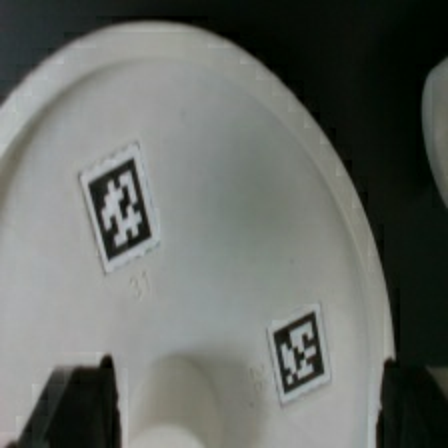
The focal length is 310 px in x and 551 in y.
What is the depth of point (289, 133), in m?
0.126
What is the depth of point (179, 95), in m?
0.121
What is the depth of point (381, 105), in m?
0.134
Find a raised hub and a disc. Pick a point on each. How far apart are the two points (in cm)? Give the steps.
Raised hub: pixel (191, 391), depth ≈ 13.9 cm
Disc: pixel (201, 181), depth ≈ 12.9 cm
Gap across the image ≈ 5.1 cm
Depth gap = 13.9 - 12.9 = 1.0 cm
Total distance = sqrt(gap across the image^2 + depth gap^2) = sqrt(5.1^2 + 1.0^2) = 5.2 cm
